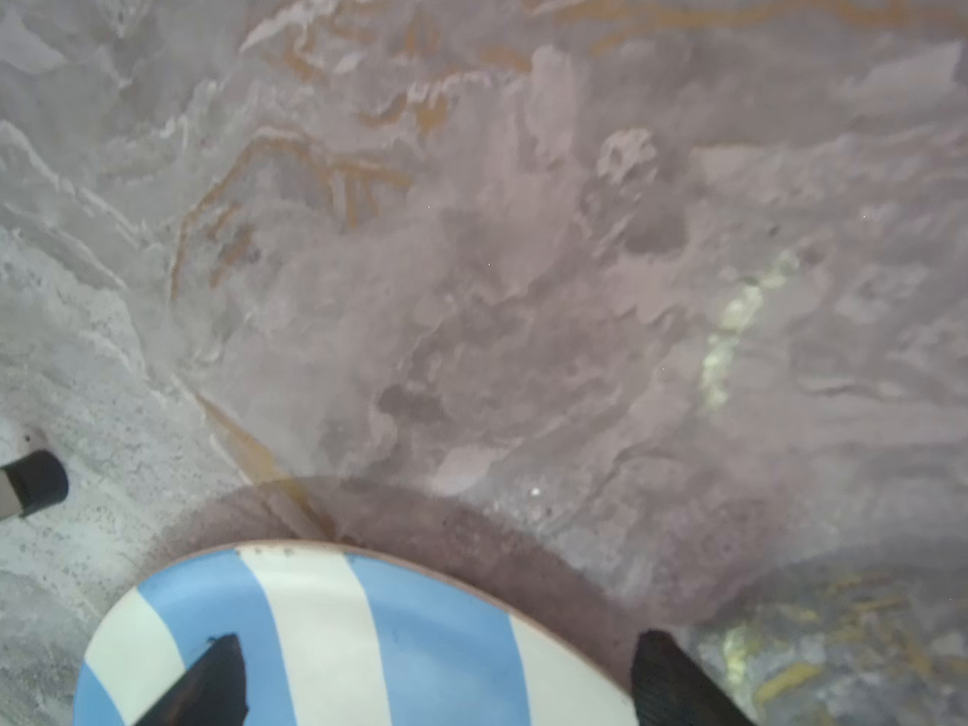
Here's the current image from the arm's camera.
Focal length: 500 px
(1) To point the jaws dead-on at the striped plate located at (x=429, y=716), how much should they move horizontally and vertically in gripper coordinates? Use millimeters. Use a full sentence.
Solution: To center the striped plate located at (x=429, y=716) on the tool axis, the gripper moves 1 mm to the left and 35 mm down.
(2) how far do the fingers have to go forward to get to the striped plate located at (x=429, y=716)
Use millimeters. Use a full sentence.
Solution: The axial distance from the jaws to the striped plate located at (x=429, y=716) is 12 mm.
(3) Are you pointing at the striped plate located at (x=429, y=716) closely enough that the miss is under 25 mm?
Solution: no
